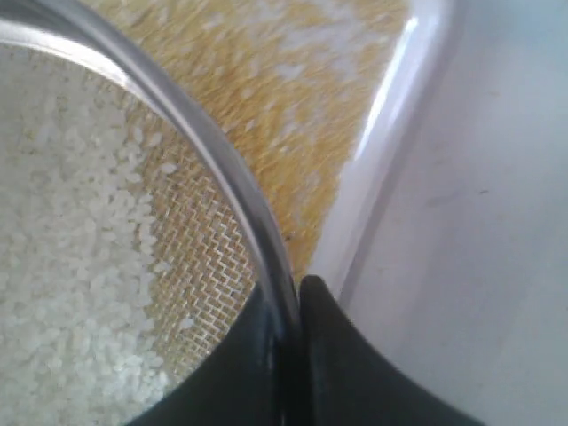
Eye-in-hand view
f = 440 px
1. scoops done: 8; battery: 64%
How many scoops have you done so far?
8 scoops
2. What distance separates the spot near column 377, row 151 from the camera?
0.18 metres.
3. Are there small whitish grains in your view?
Yes, there are.
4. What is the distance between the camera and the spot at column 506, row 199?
0.18 metres.
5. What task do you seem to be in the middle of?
I seem to be sifting or straining small white grains through a mesh sieve.
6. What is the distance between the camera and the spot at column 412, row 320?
0.20 metres.
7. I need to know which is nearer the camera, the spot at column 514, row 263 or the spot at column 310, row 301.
The spot at column 310, row 301.
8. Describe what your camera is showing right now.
A close-up of a shiny metal rim around a fine mesh holding whitish grains, with a yellowish-brown surface dotted with pale bits beyond it, a pale smooth surface on the right and a dark gripper part at the bottom.
